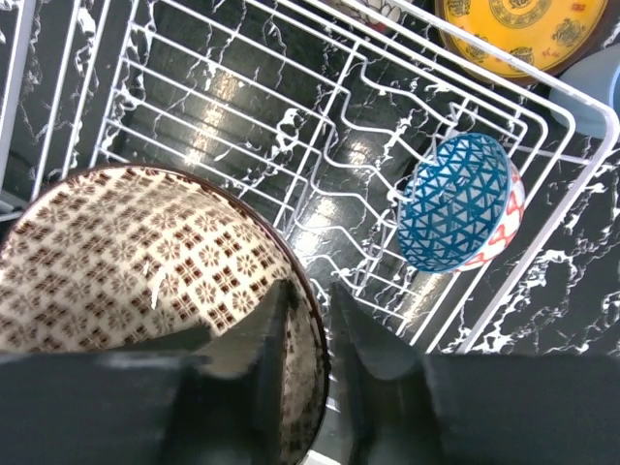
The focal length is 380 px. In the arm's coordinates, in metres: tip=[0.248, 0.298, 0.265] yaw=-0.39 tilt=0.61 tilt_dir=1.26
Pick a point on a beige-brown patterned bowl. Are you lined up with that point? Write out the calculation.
Beige-brown patterned bowl: pixel (128, 254)
Spot straight below the gripper: (309, 286)
Offset right in the image ≈ -0.076 m
Offset up in the image ≈ 0.010 m
Image right, in the arm's axes = (cos(yaw), sin(yaw)) = (cos(-0.39), sin(-0.39)) = (0.925, -0.380)
Image up, in the arm's axes = (-sin(yaw), cos(yaw)) = (0.380, 0.925)
Move = offset right * image right + offset up * image up = -0.076 * (0.925, -0.380) + 0.010 * (0.380, 0.925) = (-0.067, 0.038) m
Goal = tip + move = (0.248, 0.298) + (-0.067, 0.038) = (0.181, 0.336) m
Length of the move = sqrt((-0.067)^2 + 0.038^2) = 0.077 m
Lined up (within 0.02 m)? 0.077 >= 0.02, so no
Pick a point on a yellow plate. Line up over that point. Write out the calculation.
Yellow plate: pixel (545, 33)
Spot straight below the gripper: (309, 286)
Offset right in the image ≈ 0.198 m
Offset up in the image ≈ 0.143 m
Image right, in the arm's axes = (cos(yaw), sin(yaw)) = (cos(-0.39), sin(-0.39)) = (0.925, -0.380)
Image up, in the arm's axes = (-sin(yaw), cos(yaw)) = (0.380, 0.925)
Move = offset right * image right + offset up * image up = 0.198 * (0.925, -0.380) + 0.143 * (0.380, 0.925) = (0.237, 0.057) m
Goal = tip + move = (0.248, 0.298) + (0.237, 0.057) = (0.485, 0.355) m
Length of the move = sqrt(0.237^2 + 0.057^2) = 0.244 m
Lined up to begin with (within 0.02 m)? 0.244 >= 0.02, so no
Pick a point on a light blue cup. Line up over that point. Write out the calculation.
Light blue cup: pixel (595, 75)
Spot straight below the gripper: (309, 286)
Offset right in the image ≈ 0.202 m
Offset up in the image ≈ 0.098 m
Image right, in the arm's axes = (cos(yaw), sin(yaw)) = (cos(-0.39), sin(-0.39)) = (0.925, -0.380)
Image up, in the arm's axes = (-sin(yaw), cos(yaw)) = (0.380, 0.925)
Move = offset right * image right + offset up * image up = 0.202 * (0.925, -0.380) + 0.098 * (0.380, 0.925) = (0.224, 0.014) m
Goal = tip + move = (0.248, 0.298) + (0.224, 0.014) = (0.472, 0.312) m
Length of the move = sqrt(0.224^2 + 0.014^2) = 0.224 m
Lined up to begin with (within 0.02 m)? 0.224 >= 0.02, so no
